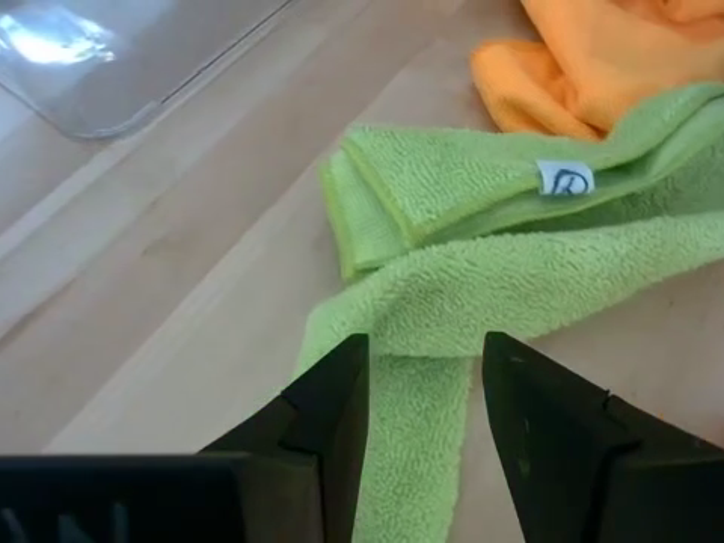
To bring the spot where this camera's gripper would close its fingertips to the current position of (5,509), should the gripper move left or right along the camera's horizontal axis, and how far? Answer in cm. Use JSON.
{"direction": "left", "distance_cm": 4.0}

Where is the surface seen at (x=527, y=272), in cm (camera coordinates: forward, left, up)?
(16.3, -5.6, 0.0)

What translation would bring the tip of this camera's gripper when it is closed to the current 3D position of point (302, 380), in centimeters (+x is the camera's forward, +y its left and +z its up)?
(-2.8, 2.4, 0.2)

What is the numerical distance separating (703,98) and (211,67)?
24.3cm

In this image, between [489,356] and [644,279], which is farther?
[644,279]

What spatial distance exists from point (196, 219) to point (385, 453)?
0.139 meters

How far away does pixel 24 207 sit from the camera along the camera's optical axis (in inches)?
9.56

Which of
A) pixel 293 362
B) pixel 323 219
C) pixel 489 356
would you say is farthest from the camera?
pixel 323 219

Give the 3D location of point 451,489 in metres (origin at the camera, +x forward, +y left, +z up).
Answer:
(0.182, -0.034, -0.082)

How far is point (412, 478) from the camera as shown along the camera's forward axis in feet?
0.602

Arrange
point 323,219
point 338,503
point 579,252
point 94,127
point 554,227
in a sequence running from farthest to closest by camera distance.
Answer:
point 94,127
point 323,219
point 554,227
point 579,252
point 338,503

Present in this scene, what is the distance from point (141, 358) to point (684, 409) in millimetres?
225

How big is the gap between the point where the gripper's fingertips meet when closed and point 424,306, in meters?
0.058

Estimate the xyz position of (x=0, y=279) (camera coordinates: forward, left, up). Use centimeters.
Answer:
(22.6, 16.5, -0.4)

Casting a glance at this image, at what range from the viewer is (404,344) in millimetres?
172

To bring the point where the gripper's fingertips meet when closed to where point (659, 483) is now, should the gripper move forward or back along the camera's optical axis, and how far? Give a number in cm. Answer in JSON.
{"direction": "back", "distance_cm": 6.1}

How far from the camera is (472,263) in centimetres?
16.1

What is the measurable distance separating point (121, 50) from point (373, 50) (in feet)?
0.479

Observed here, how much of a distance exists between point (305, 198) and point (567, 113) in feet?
0.433

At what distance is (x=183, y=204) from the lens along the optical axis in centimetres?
24.1

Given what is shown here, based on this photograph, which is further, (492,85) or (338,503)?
(492,85)

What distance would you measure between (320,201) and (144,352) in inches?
4.09

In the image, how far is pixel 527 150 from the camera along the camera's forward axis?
184 millimetres

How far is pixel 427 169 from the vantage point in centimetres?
17.4

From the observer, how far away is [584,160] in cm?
17.6

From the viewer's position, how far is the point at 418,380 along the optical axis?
0.644 feet

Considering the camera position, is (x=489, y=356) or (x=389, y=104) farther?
(x=389, y=104)
